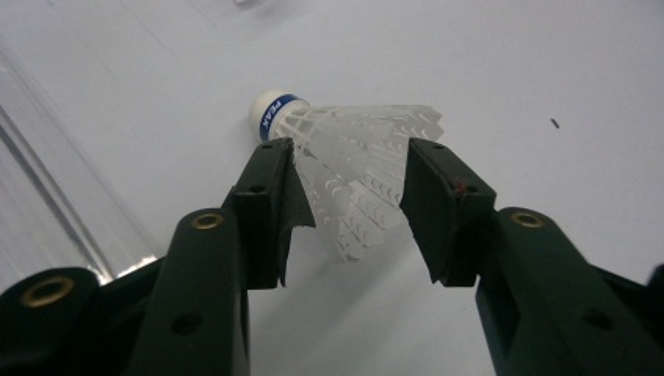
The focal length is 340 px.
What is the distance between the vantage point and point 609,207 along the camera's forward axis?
165 mm

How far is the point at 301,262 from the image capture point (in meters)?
0.14

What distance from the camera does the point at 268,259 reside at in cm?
8.1

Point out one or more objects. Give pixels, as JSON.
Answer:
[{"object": "shuttlecock", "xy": [353, 148]}]

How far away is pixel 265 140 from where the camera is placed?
0.15m

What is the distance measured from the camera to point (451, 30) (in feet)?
0.68

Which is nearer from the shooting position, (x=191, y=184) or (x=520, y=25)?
(x=191, y=184)

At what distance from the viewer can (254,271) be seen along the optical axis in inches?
3.23

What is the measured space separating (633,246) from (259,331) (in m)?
0.17

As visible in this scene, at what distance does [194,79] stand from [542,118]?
188 mm

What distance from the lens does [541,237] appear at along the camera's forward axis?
70mm

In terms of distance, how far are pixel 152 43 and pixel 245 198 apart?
15.6 centimetres

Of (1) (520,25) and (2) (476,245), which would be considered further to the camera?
(1) (520,25)

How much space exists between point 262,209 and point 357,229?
0.261 feet

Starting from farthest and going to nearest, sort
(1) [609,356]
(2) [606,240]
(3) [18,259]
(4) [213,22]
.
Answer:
(4) [213,22]
(2) [606,240]
(3) [18,259]
(1) [609,356]

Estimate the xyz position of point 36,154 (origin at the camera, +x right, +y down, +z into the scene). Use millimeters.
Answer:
(-133, -15, 152)

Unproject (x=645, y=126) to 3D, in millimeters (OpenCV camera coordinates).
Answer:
(174, -35, 187)

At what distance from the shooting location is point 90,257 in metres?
0.14
